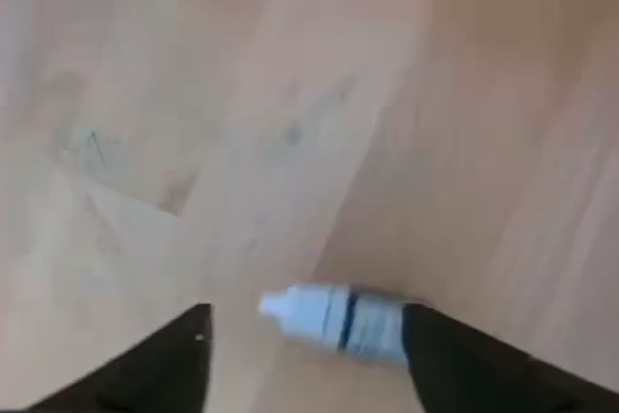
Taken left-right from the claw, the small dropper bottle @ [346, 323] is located 1.3 cm right.
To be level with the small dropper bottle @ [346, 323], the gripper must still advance 1.1 cm.
